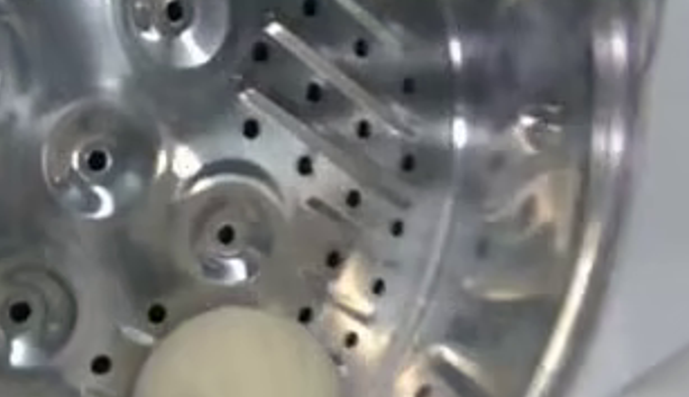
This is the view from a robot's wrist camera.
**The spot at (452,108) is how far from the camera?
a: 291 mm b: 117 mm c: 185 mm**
a: 291 mm

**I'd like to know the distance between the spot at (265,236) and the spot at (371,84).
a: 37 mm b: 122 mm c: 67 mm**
c: 67 mm

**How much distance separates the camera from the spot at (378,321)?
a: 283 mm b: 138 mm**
a: 283 mm

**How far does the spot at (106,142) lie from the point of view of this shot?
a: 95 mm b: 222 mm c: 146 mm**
b: 222 mm

